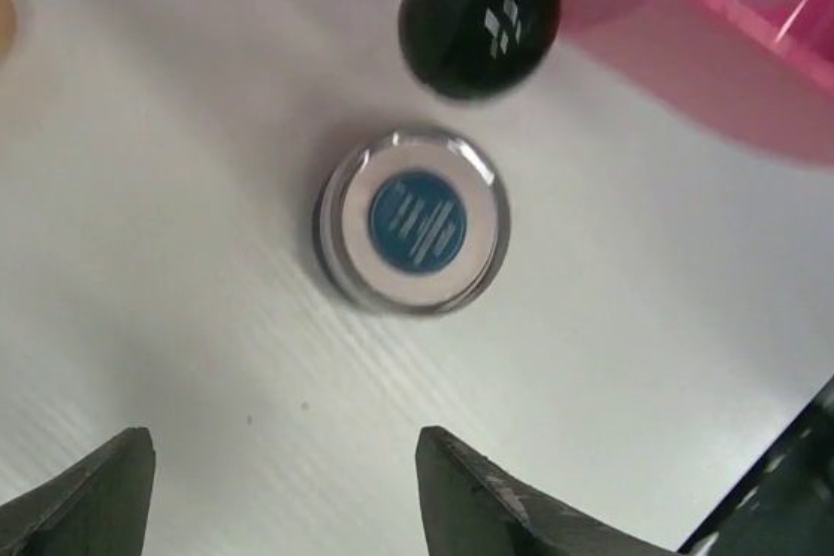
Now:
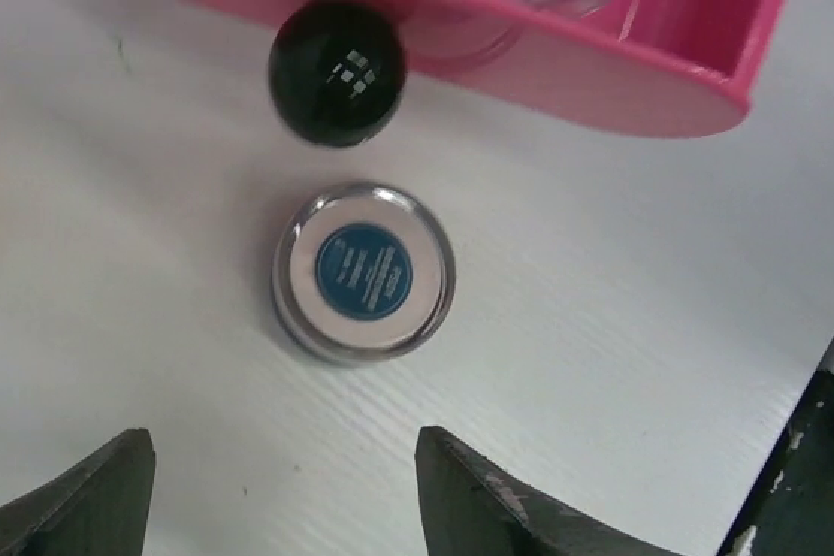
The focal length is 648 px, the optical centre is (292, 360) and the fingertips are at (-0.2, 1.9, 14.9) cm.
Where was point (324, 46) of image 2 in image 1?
out of view
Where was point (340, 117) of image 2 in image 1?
[472, 73]
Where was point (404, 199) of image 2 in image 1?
[476, 155]
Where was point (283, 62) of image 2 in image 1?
[427, 0]
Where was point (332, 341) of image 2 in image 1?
[369, 287]
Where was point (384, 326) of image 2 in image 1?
[425, 284]
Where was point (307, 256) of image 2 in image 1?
[364, 194]
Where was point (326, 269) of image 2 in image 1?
[380, 212]
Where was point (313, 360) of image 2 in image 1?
[342, 301]
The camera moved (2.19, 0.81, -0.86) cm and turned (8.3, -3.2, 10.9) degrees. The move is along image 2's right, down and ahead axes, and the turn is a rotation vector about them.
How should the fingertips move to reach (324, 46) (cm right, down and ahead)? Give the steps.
Same point in image 1: out of view, so can't triangulate
Depth ≈ 13.1 cm
Right of the camera = (x − centre x) × depth ÷ focal length = (324 − 292) × 13.1 ÷ 648 = 0.6 cm
Down from the camera = (y − centre y) × depth ÷ focal length = (46 − 360) × 13.1 ÷ 648 = -6.3 cm
From the fingertips = (right, down, depth) − fingertips = (0.6, -6.3, 13.1) − (-0.2, 1.9, 14.9) = (0.8, -8.2, -1.8) cm
Would the fingertips close on that exact spot? no
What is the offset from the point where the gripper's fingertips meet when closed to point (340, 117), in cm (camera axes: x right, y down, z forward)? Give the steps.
Same point in image 1: (472, 73)
Lens distortion: small
Without the rotation = (472, 73) rotated by (-8.3, 3.2, -10.9) degrees = (453, 145)
Disparity in x = 453 − 340 = 113 px
Pixels from centre = 453 − 292 = 161 px
Depth = (focal length × move right − pixels from centre × move ahead) ÷ disparity = (648 × 2.19 − 161 × (-0.86)) ÷ 113 = (1419.12 − (-138.46)) ÷ 113 = 1557.58 ÷ 113 = 13.8 cm
Right of the camera = (x − centre x) × depth ÷ focal length = (340 − 292) × 13.8 ÷ 648 = 1.0 cm
Down from the camera = (y − centre y) × depth ÷ focal length = (117 − 360) × 13.8 ÷ 648 = -5.2 cm
From the fingertips = (right, down, depth) − fingertips = (1.0, -5.2, 13.8) − (-0.2, 1.9, 14.9) = (1.2, -7.1, -1.1) cm
Would the fingertips close on that exact spot? no
